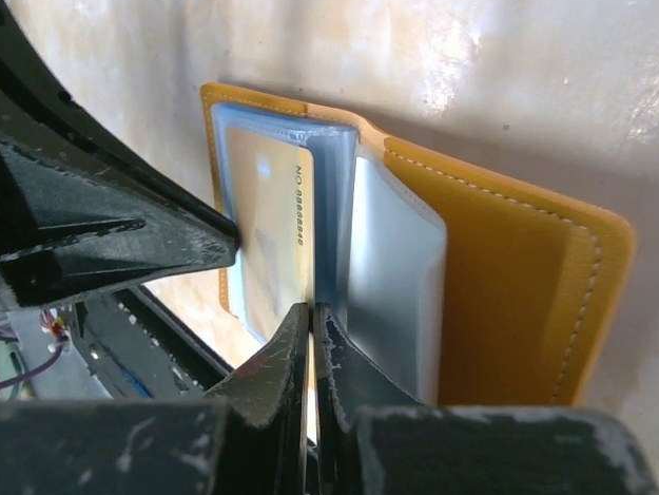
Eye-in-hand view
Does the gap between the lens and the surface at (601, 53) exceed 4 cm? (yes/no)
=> yes
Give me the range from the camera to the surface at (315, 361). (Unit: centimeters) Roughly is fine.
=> 10 cm
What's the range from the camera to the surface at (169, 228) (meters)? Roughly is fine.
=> 0.16 m
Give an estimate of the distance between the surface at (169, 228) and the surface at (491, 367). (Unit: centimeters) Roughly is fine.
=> 12 cm
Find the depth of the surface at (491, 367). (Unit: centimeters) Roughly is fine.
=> 12 cm
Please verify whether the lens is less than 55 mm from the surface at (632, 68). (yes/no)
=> no
